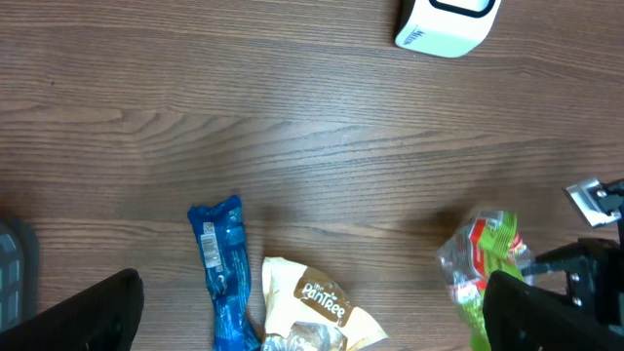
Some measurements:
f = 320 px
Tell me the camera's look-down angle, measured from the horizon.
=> roughly 82°
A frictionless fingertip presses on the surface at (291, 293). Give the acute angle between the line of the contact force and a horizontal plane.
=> roughly 83°
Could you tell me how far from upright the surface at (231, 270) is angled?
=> roughly 83°
